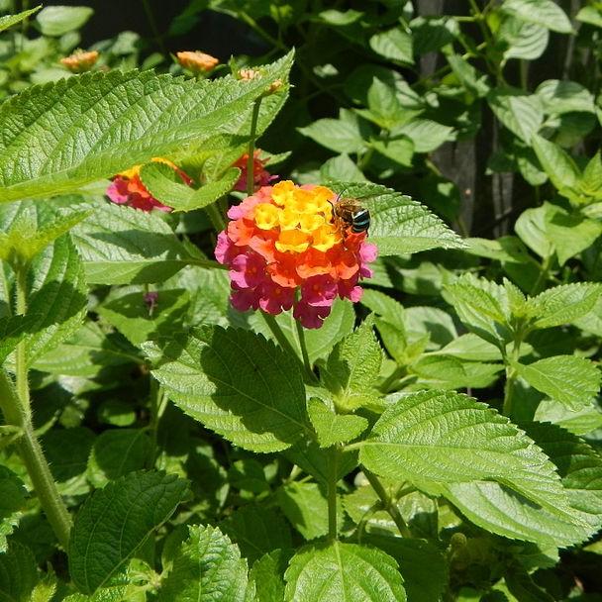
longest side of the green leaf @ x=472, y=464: 0.057 m
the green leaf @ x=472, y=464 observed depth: 0.270 m
